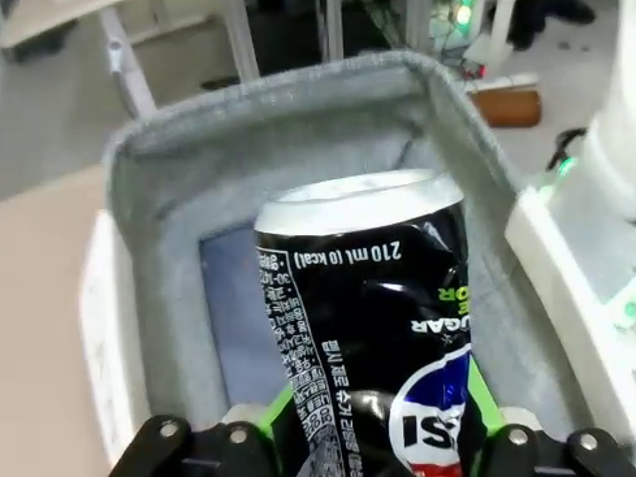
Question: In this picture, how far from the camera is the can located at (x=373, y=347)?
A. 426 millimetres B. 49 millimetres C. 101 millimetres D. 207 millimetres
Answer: C

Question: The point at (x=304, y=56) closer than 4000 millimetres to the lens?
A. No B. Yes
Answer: B

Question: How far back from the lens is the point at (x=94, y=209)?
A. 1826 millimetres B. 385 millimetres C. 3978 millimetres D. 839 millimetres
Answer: B

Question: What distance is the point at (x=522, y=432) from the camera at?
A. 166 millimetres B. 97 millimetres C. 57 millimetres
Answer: B

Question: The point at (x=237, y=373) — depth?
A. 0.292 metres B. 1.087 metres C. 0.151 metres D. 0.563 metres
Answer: A

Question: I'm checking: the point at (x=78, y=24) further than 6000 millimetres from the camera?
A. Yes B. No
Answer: B

